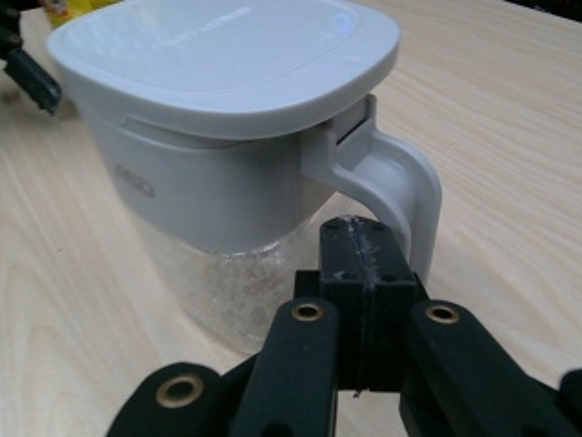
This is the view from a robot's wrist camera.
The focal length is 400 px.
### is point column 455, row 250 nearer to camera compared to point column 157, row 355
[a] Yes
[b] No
b

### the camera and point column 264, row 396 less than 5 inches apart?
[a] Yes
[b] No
a

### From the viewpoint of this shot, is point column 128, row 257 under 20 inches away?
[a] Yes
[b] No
a

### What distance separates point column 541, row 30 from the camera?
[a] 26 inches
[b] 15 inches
b

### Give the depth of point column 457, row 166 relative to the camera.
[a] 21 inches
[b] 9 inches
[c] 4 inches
b

